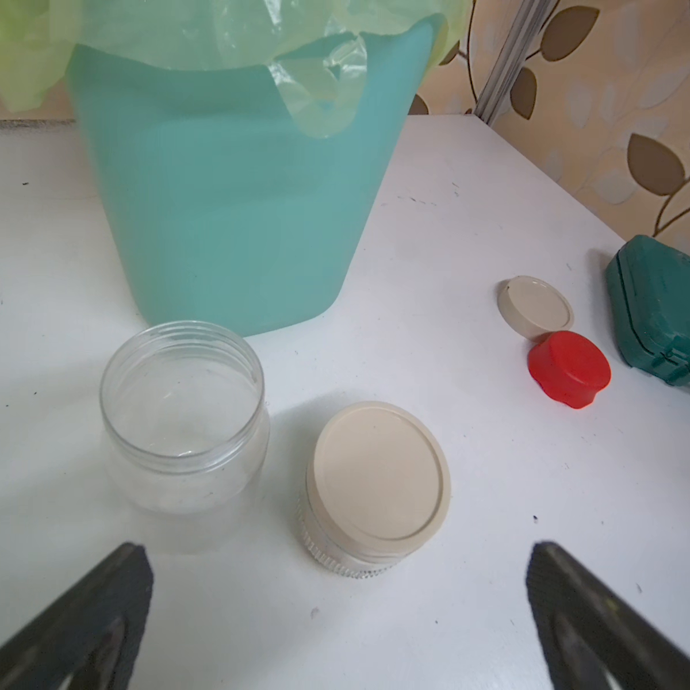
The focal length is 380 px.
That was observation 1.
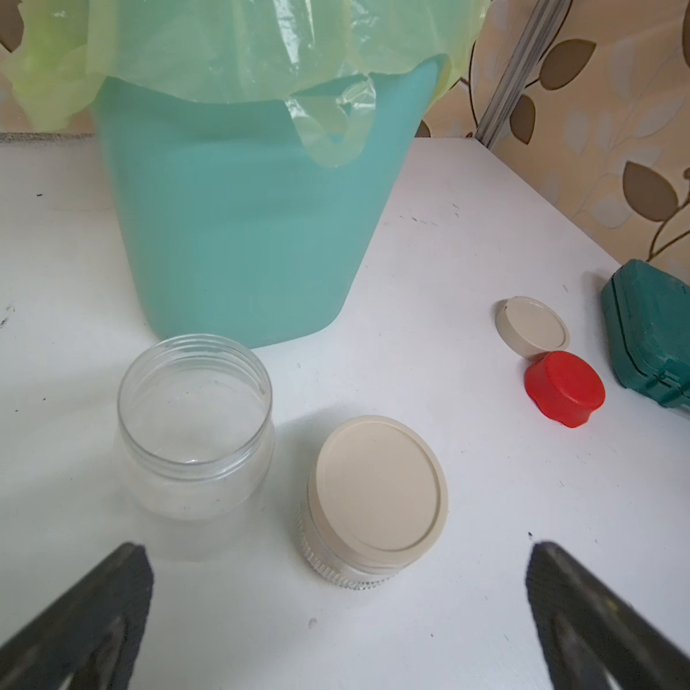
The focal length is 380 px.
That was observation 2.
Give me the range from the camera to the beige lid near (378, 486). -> approximately 8.5 in
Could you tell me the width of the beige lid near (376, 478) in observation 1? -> approximately 3.2 in
